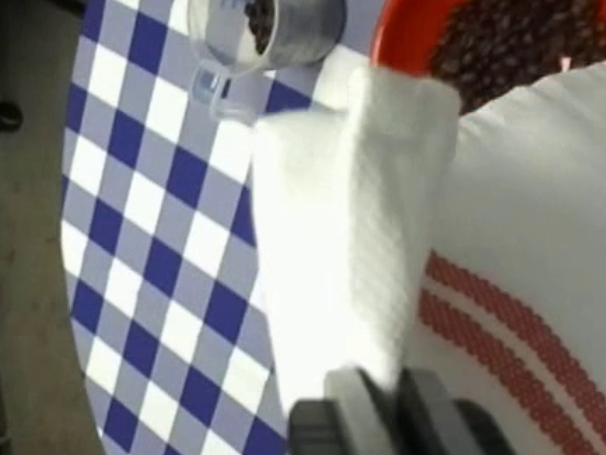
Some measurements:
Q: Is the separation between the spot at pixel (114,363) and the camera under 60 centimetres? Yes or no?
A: No
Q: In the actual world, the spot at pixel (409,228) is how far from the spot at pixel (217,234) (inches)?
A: 26.9 inches
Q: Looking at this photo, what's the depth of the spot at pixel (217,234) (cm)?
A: 85.0 centimetres
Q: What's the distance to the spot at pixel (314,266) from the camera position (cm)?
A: 17.7 centimetres
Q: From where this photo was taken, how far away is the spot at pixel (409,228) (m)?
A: 0.173 metres
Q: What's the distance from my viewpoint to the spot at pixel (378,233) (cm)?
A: 17.1 centimetres
